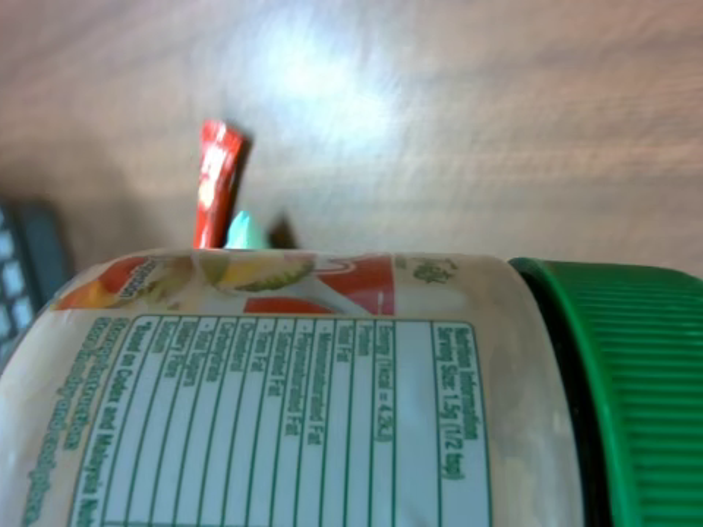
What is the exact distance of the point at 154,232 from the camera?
419 millimetres

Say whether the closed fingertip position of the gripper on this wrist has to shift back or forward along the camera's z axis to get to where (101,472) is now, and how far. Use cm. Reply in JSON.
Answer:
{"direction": "back", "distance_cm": 3.7}

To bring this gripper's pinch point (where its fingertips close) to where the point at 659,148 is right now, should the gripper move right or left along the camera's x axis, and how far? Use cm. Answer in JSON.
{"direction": "right", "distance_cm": 13.4}

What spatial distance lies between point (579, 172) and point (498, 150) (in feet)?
0.14

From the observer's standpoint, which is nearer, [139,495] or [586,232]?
[139,495]

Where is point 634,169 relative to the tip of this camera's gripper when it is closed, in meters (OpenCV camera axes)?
(0.126, -0.078, 0.117)

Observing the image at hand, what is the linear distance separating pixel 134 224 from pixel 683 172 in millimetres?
411

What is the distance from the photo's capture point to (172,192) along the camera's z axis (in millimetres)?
393

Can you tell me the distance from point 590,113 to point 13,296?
51.8cm

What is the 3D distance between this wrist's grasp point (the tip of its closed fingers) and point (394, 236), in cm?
20.2

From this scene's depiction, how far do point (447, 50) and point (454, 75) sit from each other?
0.01 meters

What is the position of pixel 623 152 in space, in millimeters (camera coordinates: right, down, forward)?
(126, -51, 213)

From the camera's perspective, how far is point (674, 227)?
20.8cm

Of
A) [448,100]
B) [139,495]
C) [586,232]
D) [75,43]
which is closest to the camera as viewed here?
[139,495]

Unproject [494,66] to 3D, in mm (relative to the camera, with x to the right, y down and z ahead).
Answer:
(72, -99, 235)

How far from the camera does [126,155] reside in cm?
41.5

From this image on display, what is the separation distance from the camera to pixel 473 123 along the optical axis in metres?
0.25

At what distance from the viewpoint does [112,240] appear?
45.7 cm

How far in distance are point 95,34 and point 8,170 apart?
0.767 ft

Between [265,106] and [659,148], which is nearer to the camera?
[659,148]

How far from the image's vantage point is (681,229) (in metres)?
0.21

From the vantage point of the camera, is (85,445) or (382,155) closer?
(85,445)

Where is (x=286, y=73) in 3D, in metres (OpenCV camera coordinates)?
(-0.041, -0.122, 0.306)

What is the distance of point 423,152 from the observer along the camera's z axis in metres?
0.27

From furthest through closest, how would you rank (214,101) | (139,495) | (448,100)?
(214,101)
(448,100)
(139,495)

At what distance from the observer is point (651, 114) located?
203 millimetres

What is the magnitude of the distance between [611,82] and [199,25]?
272mm
